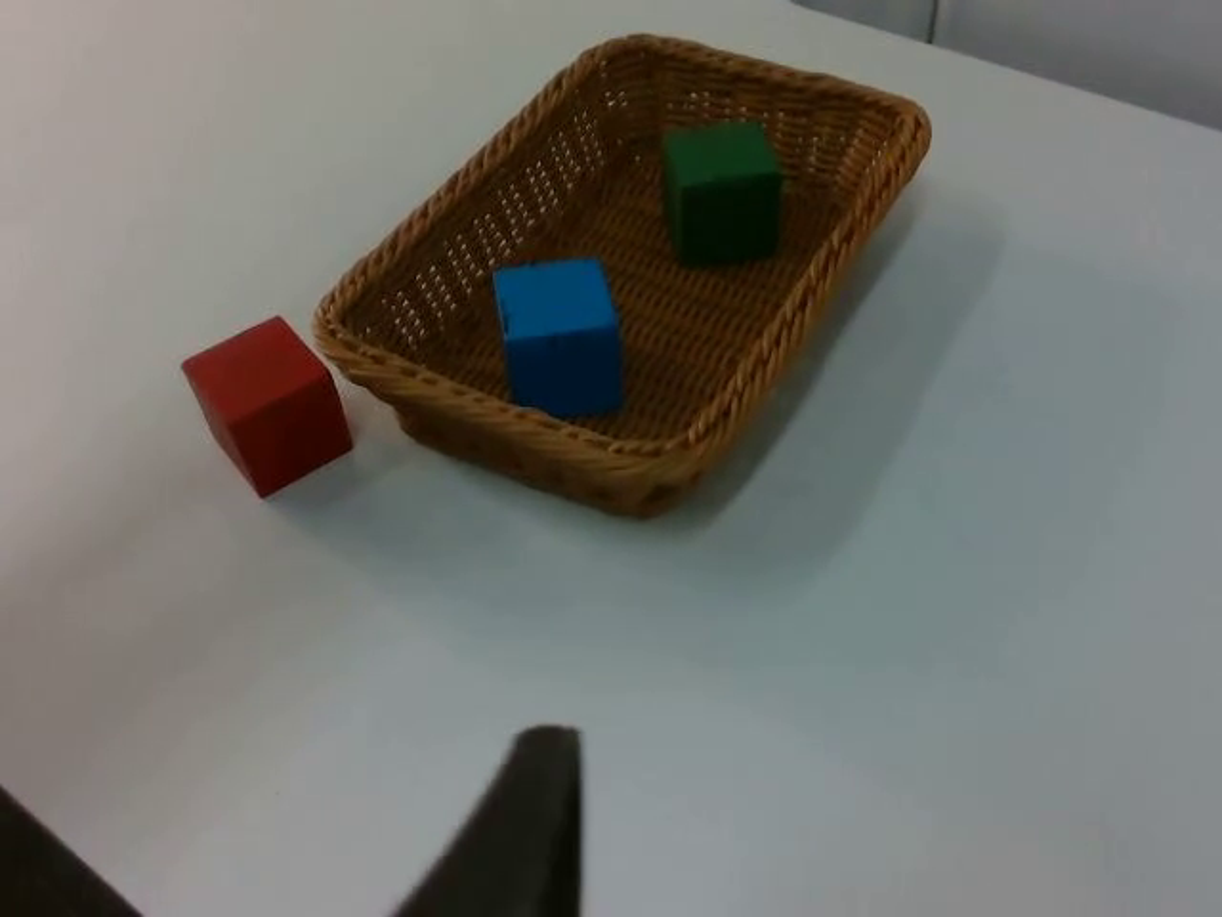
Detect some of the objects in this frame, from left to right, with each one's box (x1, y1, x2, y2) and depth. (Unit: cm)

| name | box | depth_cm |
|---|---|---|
| red cube | [181, 317, 351, 497] | 49.3 |
| brown wicker basket | [315, 34, 930, 516] | 54.7 |
| blue cube | [493, 258, 624, 418] | 49.4 |
| green cube | [663, 122, 783, 266] | 55.8 |

